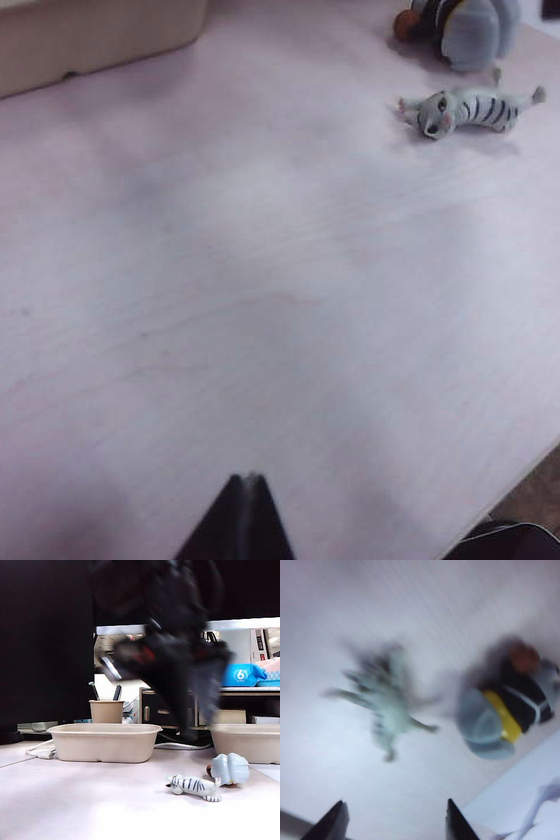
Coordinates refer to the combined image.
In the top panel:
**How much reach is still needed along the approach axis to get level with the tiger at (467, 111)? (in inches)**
6.8 inches

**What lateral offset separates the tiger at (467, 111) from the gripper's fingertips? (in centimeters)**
Right by 7.9 centimeters

